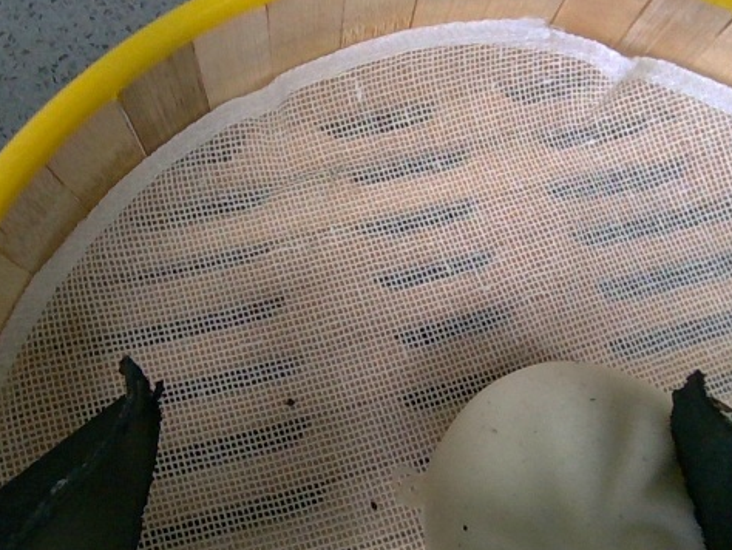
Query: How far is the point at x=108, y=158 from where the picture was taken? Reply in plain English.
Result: The estimated depth of the point at x=108, y=158 from the camera is 12.1 centimeters.
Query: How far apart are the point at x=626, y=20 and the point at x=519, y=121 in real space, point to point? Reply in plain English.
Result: The point at x=626, y=20 and the point at x=519, y=121 sit about 3.1 centimeters from each other.
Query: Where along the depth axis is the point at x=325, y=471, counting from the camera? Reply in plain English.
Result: The distance between the lens and the point at x=325, y=471 is 12.6 centimeters.
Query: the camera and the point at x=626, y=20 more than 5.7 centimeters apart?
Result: yep
